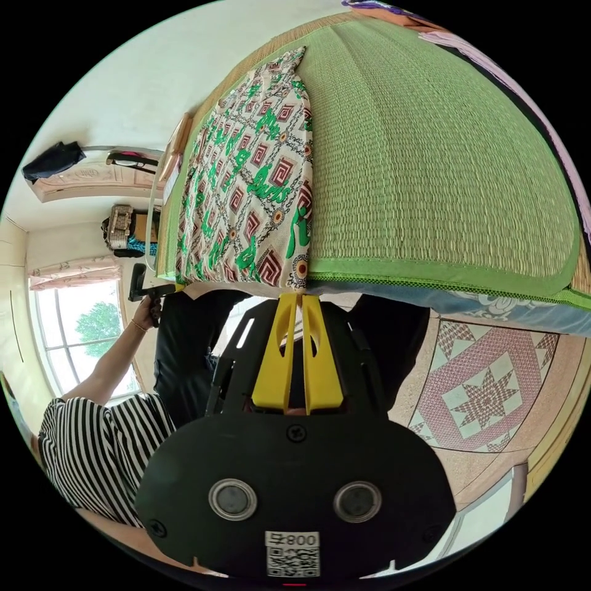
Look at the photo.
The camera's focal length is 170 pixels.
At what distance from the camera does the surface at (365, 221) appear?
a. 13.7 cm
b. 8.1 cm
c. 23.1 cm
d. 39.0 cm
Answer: a.
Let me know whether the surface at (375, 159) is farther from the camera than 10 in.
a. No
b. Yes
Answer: a.
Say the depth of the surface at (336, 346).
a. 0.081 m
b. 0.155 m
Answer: a.
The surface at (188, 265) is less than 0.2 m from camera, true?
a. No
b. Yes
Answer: a.
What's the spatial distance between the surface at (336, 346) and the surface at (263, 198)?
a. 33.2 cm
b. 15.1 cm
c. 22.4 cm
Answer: c.
